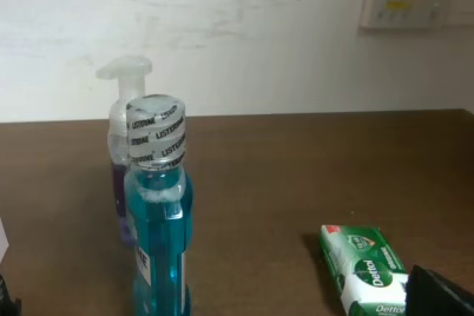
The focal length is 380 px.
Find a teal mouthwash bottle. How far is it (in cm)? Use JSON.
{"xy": [157, 180], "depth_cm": 20.4}
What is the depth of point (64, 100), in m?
0.61
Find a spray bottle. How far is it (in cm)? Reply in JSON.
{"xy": [126, 68], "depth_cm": 58.6}
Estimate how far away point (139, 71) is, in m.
0.59
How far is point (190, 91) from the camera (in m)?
0.62
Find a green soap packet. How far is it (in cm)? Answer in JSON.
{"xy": [369, 275], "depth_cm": 28.8}
